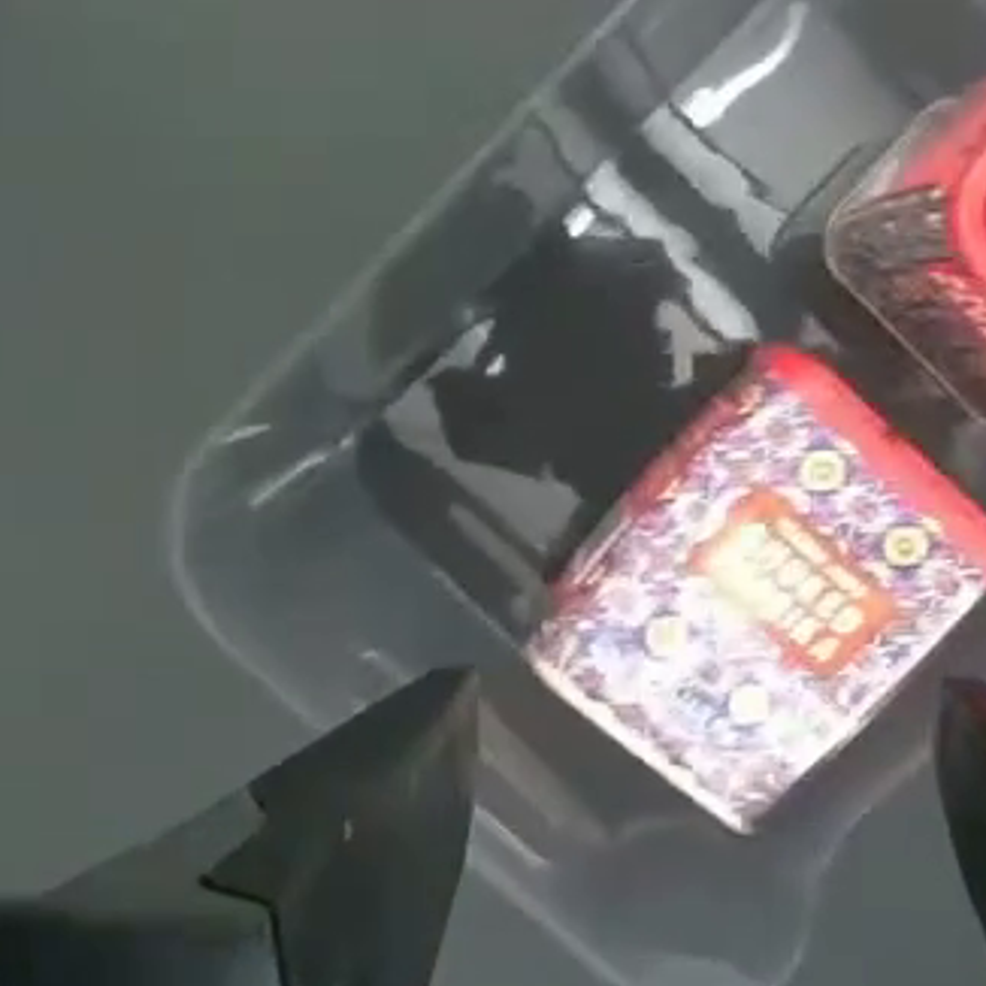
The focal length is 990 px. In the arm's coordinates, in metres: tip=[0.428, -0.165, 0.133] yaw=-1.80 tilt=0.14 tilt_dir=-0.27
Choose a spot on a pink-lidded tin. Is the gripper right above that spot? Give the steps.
Pink-lidded tin: at (790, 561)
Going straight down, the gripper lands at: (680, 542)
Offset right in the picture ≈ 0.021 m
Offset up in the picture ≈ -0.003 m
Picture right, in the arm's axes = (cos(yaw), sin(yaw)) = (cos(-1.80), sin(-1.80)) = (-0.227, -0.974)
Picture up, in the arm's axes = (-sin(yaw), cos(yaw)) = (0.974, -0.227)
Move = offset right × picture right + offset up × picture up = 0.021 × (-0.227, -0.974) + (-0.003) × (0.974, -0.227) = (-0.008, -0.020) m
Target = tip + move = (0.428, -0.165) + (-0.008, -0.020) = (0.420, -0.185) m
Distance to move = √((-0.008)² + (-0.020)²) = 0.022 m
Lined up (within 0.02 m)? 0.022 ≥ 0.02, so no
